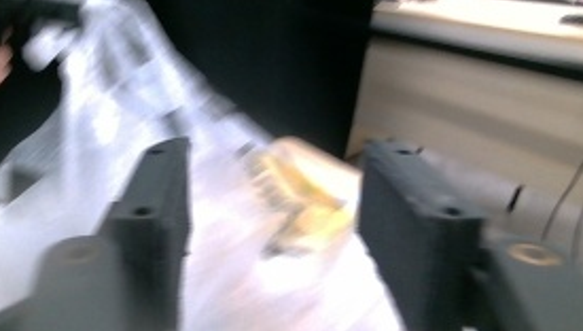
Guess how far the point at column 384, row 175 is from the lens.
0.09 m

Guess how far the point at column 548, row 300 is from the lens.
0.06 m

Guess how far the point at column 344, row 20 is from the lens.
1.52 m

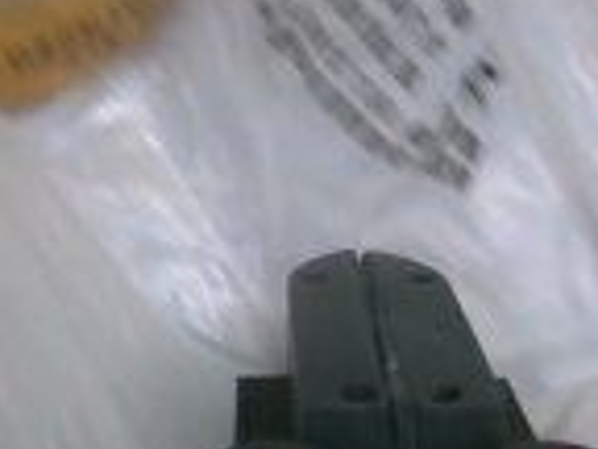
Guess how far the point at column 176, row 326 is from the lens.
0.12 m

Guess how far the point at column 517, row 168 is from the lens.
0.14 m

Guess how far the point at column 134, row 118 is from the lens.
0.13 m

